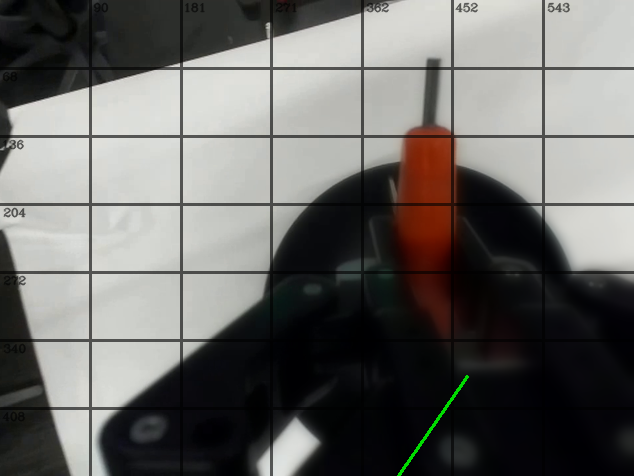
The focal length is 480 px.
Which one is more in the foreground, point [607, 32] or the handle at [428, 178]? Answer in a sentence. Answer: Looking at point [607, 32] and the handle at [428, 178], the camera sits closer to the handle at [428, 178].
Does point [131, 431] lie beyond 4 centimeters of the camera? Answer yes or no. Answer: yes
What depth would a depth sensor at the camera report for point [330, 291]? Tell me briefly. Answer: The distance between the lens and point [330, 291] is 11.7 centimeters.
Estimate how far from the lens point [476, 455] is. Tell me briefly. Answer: In camera coordinates, point [476, 455] has a depth of 6.5 centimeters.
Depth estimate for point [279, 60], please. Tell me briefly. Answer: Point [279, 60] is at a depth of 40.2 centimeters.
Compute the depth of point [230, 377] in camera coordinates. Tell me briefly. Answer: Point [230, 377] is at a depth of 9.0 centimeters.
